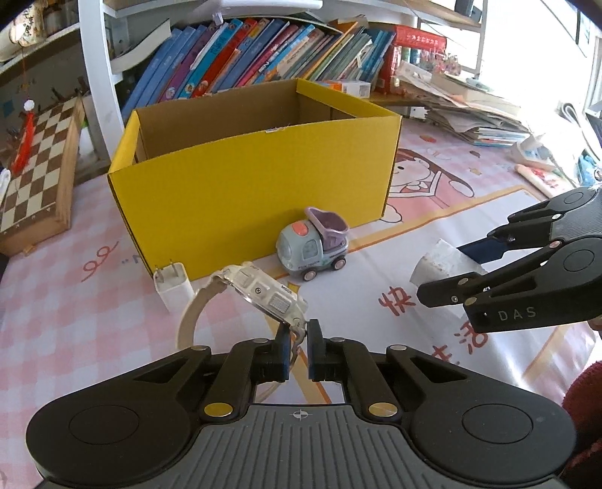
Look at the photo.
How far is point (288, 239) to the white watch located at (263, 296)?
The direct distance between point (288, 239) and the white watch located at (263, 296) works out to 3.8 inches.
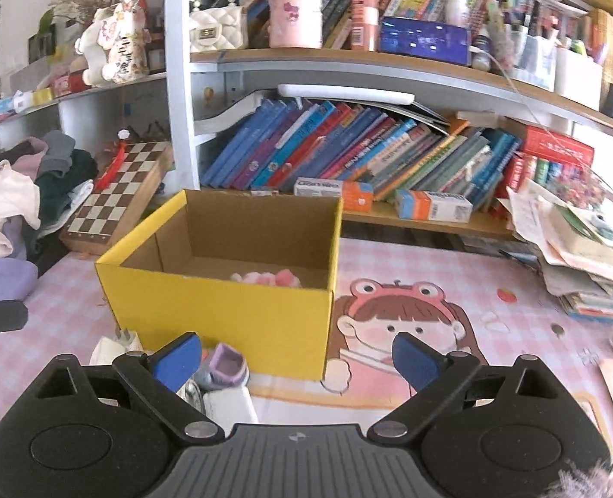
How far is the yellow cardboard box located at (219, 305) to point (64, 280)?
The direct distance between the yellow cardboard box located at (219, 305) and point (64, 280) works out to 14.7 inches.
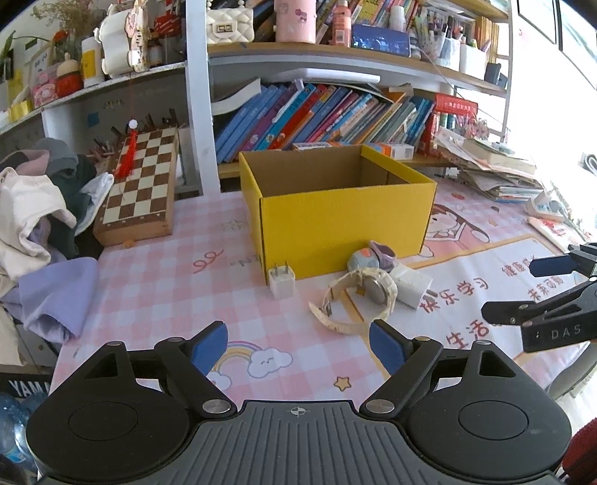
How far is the yellow cardboard box located at (343, 227) to the chessboard located at (140, 182)?
The direct distance between the yellow cardboard box located at (343, 227) and the chessboard located at (140, 182) works out to 15.1 inches.
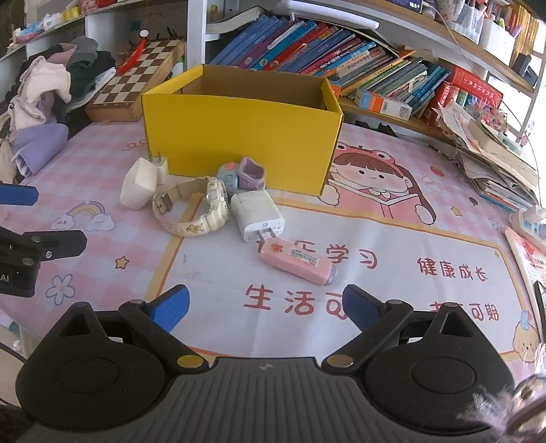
How far is the white charger located at (258, 215) to the pink eraser-like block located at (296, 261)?
The direct distance between the white charger located at (258, 215) and the pink eraser-like block located at (296, 261) works out to 2.4 inches.
